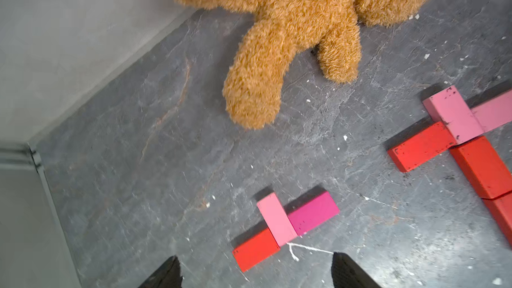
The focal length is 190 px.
From the jaws, how far left or right is the pale pink block at (447, 107)?
A) 21.8 cm right B) 21.8 cm left
A) 21.8 cm right
On which side, left or right, of the fingers is the red block at (434, 141)?
A) left B) right
B) right
Ignoring left-right and up-down, how far ahead of the fingers along the approach axis is the red block at (434, 141)?
A) 9.6 cm B) 13.9 cm
B) 13.9 cm
Robot, how far up or down in your own frame do you need to shift to line up with the pale pink block at (447, 107)?
A) 4.3 cm down B) 4.3 cm up
B) 4.3 cm up
Along the approach vector, what's the offset from the TCP to the pale pink block at (447, 107)?
A) 9.4 cm B) 15.5 cm C) 25.6 cm
B) 15.5 cm
